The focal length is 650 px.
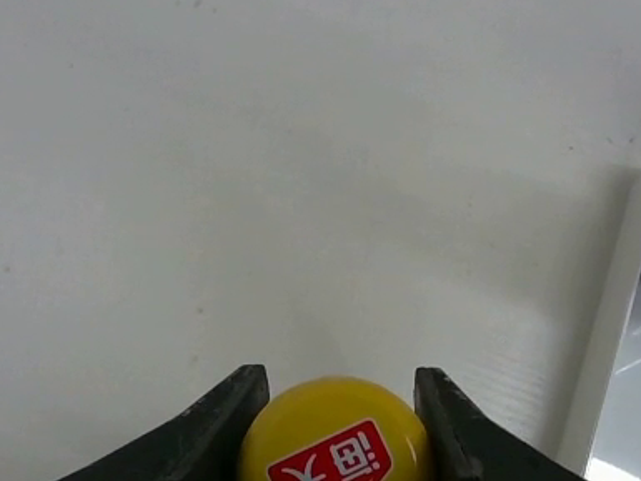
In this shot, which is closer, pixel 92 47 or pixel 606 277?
pixel 606 277

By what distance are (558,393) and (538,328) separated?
1.28 inches

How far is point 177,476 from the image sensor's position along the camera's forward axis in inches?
3.23

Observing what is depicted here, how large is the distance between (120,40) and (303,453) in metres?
0.330

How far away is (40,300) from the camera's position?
32.2 cm

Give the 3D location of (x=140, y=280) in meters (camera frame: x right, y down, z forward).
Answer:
(-0.088, 0.020, 0.324)

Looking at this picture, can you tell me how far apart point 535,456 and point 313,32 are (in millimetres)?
325

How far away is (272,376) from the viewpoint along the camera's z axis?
0.994 ft

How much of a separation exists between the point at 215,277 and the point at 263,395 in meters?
0.195

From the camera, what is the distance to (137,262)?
12.89 inches

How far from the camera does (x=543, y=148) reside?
343 millimetres

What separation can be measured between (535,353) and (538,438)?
1.59 inches

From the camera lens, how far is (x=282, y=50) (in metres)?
0.371

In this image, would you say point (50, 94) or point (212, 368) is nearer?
point (212, 368)

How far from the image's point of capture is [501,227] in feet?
1.072

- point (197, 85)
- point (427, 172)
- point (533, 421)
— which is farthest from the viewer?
point (197, 85)

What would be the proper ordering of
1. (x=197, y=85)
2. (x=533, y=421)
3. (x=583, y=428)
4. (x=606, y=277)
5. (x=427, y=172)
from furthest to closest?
(x=197, y=85) > (x=427, y=172) > (x=606, y=277) > (x=533, y=421) > (x=583, y=428)

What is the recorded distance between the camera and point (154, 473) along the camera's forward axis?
8.3 cm

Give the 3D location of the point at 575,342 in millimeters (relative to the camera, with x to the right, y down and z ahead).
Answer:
(123, 49, 303)

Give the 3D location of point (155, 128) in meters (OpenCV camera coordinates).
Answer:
(-0.086, -0.058, 0.356)

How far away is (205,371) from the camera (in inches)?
12.01

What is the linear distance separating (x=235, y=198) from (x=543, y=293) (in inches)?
6.37

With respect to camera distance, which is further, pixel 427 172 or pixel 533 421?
pixel 427 172
